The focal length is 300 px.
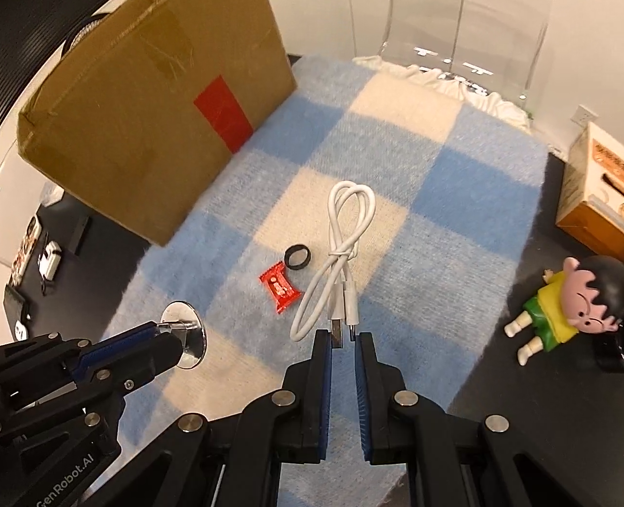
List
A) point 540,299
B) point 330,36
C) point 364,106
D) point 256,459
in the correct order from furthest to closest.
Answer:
point 330,36, point 364,106, point 540,299, point 256,459

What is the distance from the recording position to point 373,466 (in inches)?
8.77

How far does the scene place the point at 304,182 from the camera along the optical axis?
329 mm

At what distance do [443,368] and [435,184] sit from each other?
0.628ft

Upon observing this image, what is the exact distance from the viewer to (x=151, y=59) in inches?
7.67

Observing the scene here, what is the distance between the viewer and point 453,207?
11.23 inches

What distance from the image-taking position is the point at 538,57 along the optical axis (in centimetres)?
50.7

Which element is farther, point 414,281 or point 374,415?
point 414,281

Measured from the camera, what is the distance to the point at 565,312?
186 millimetres

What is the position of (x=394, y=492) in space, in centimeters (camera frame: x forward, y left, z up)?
(20.9, -7.3, -22.8)

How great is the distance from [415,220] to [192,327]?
0.763 feet

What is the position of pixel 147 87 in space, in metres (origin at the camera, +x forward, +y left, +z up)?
(0.210, 0.152, 0.150)

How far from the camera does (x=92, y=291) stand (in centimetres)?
35.6

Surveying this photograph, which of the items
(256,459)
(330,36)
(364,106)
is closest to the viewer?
(256,459)

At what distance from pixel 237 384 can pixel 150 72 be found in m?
0.31

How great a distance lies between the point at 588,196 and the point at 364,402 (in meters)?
0.30

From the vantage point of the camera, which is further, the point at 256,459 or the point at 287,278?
the point at 287,278

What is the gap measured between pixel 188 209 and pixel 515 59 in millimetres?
906

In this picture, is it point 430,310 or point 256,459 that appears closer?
point 256,459

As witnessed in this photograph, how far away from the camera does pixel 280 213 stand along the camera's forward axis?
1.057 ft

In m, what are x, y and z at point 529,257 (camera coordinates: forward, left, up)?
(0.254, -0.228, -0.002)

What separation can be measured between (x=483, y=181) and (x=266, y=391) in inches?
12.58

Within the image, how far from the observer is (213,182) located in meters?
0.35
